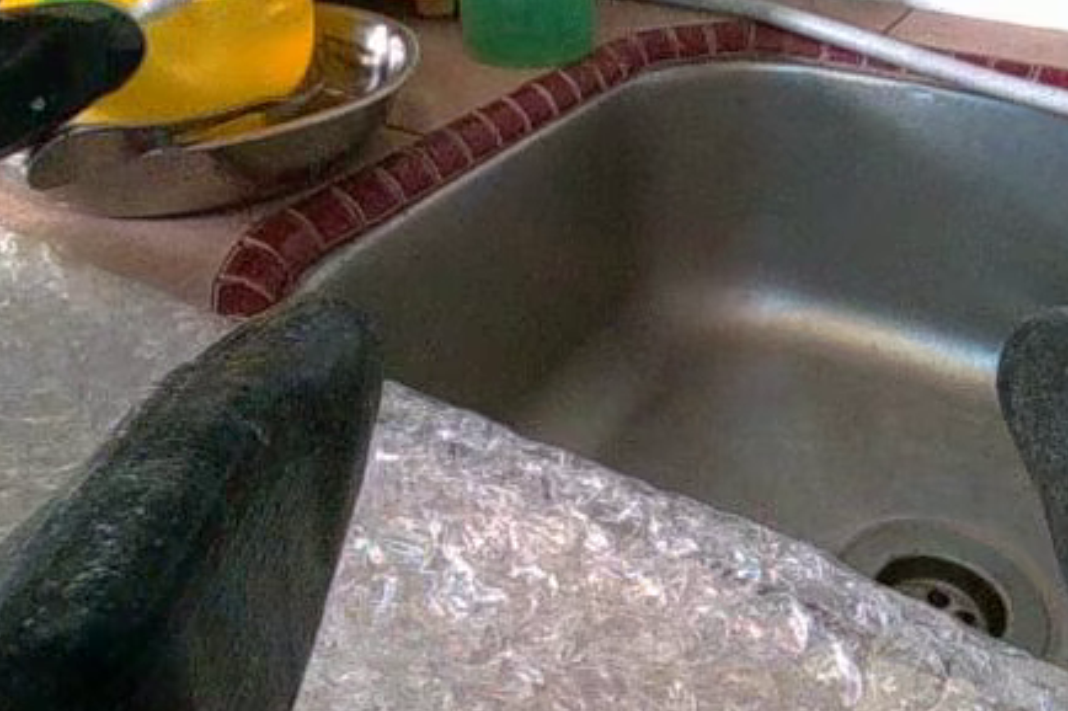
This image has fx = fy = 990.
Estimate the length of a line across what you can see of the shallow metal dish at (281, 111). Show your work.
Physical size ≈ 12.2 cm
Edges: (82, 208), (416, 46)
Size in the image = √((416 − 82)² + (208 − 46)²) = 371 px
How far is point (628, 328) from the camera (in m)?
0.500
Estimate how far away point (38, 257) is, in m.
0.256
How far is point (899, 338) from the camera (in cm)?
50.2
